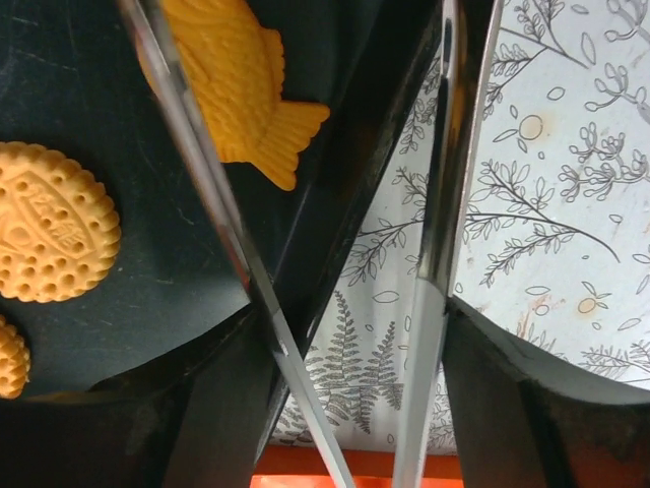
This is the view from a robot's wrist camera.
Input: Give me the fingertip distance to the small orange cookie at (23, 218). Use centimetres. Round it. Use a full sentence.
Output: Right now, the small orange cookie at (23, 218) is 10 cm from the gripper tips.
